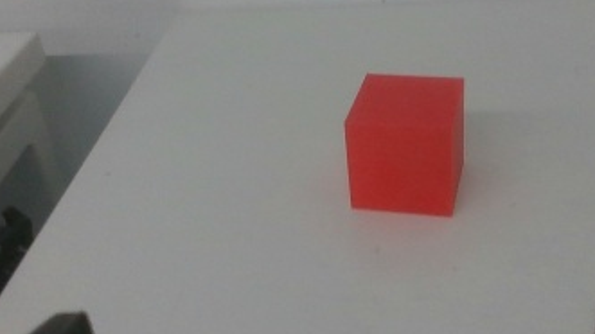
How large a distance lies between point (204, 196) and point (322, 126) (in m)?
0.091

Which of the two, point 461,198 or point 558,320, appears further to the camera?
point 461,198

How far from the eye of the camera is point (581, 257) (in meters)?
0.358

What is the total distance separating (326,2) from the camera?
64.3 cm

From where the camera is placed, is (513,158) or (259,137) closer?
(513,158)

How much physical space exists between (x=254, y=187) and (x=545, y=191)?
5.96 inches

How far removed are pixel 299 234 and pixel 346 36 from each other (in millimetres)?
243

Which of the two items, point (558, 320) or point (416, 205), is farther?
point (416, 205)

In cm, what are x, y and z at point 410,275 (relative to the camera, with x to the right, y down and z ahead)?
(5.1, 4.9, 36.1)

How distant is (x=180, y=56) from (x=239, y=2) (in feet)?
0.247

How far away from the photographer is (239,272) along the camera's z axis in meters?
0.378

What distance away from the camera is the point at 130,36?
0.669m

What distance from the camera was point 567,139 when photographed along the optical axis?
443 mm

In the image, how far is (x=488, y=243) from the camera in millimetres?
375

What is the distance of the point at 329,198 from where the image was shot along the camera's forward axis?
0.420 metres

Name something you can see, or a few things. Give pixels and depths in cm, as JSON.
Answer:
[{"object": "red cube", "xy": [405, 144], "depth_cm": 37.1}]

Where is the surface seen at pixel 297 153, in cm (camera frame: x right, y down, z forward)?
(0.0, -0.8, 46.2)

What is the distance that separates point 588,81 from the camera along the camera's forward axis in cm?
49.5
